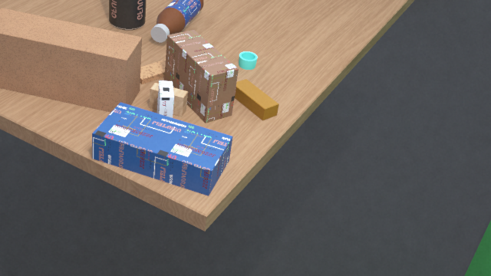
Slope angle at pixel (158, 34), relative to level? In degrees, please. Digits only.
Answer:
90
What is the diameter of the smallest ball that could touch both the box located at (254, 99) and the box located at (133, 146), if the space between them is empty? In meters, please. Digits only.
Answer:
0.12
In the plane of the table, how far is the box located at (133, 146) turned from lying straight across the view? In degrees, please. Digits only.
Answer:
18
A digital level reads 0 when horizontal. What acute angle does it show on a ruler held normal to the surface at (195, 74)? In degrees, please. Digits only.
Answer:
0
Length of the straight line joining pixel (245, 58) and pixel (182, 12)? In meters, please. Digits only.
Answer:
0.14
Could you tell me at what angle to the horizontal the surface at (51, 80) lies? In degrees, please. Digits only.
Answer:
90
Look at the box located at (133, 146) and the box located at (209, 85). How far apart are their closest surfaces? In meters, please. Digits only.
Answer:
0.07
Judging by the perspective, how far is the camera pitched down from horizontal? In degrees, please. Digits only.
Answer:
37
